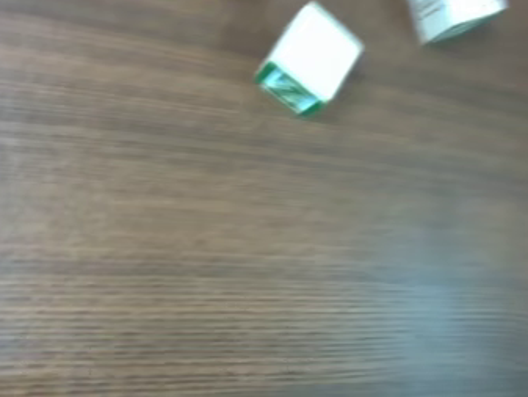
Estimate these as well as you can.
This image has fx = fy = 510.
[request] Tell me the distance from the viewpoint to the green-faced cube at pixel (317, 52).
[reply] 0.212 meters.
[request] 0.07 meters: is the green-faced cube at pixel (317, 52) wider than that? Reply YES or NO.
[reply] NO.
